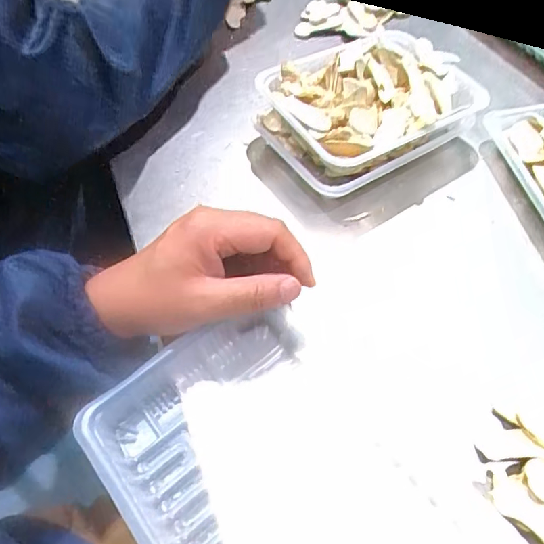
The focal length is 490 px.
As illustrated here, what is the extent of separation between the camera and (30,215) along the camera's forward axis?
0.50 metres

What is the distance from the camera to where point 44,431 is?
1.022 ft

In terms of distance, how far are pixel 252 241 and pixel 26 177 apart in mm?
287

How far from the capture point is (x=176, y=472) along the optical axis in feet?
0.93

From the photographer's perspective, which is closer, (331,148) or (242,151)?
(331,148)

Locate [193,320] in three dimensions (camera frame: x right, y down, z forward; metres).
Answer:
(-0.048, 0.030, 0.303)

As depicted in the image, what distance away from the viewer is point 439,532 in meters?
0.26

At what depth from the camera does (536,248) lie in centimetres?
36.8

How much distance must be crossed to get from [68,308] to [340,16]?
0.47m

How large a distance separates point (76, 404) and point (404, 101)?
0.34 metres

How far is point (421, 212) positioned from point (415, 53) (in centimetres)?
16.4

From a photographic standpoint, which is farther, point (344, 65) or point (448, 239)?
point (344, 65)

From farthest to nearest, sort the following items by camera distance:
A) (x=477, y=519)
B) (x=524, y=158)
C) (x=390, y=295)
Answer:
(x=524, y=158) → (x=390, y=295) → (x=477, y=519)

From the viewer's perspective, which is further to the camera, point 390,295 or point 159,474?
point 390,295

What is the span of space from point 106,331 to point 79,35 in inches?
8.16

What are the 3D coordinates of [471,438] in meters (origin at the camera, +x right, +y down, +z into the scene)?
(0.117, 0.097, 0.288)

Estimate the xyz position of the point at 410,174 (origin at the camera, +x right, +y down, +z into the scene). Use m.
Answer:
(0.118, -0.083, 0.419)

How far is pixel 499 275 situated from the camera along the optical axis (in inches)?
14.12

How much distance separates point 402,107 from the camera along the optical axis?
0.40m

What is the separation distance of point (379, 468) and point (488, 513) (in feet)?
0.20

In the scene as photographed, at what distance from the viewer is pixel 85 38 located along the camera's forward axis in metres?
0.34

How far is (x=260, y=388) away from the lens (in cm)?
31.6

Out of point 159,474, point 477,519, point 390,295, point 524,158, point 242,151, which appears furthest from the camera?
point 242,151
